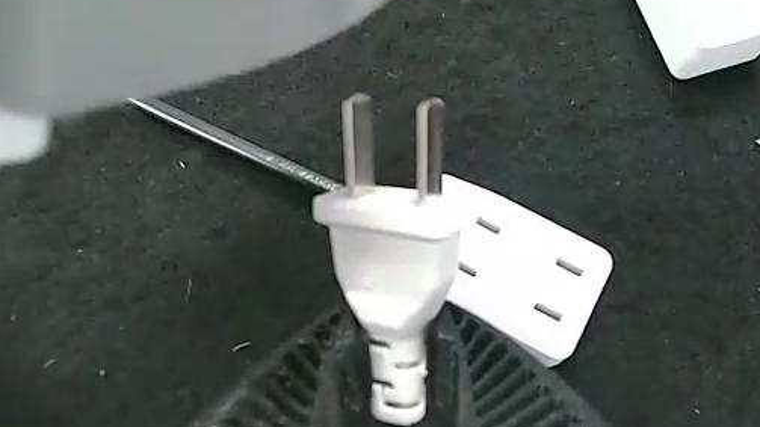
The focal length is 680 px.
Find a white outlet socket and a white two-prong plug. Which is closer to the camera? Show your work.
White outlet socket: at (534, 281), depth ≈ 15.2 cm
White two-prong plug: at (384, 236), depth ≈ 11.6 cm
Compare the depths: 11.6 < 15.2
Answer: white two-prong plug
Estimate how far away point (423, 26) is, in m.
0.190
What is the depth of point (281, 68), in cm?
18.4
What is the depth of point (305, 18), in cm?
7.7
